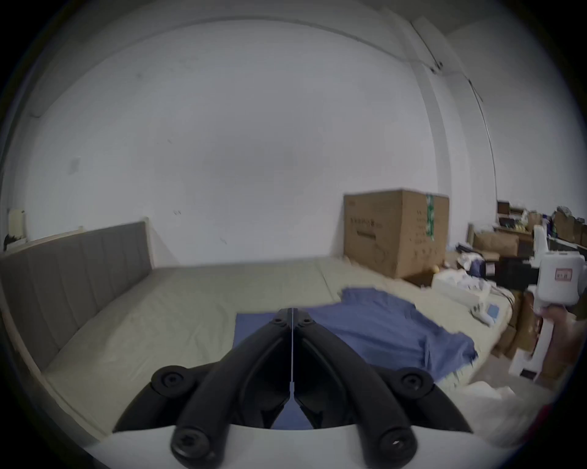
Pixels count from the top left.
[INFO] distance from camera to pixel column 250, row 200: 115.6 centimetres
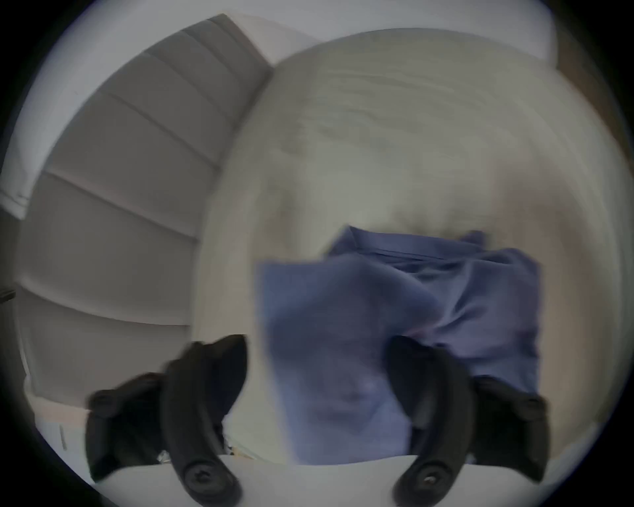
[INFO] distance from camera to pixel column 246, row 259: 25.9 centimetres
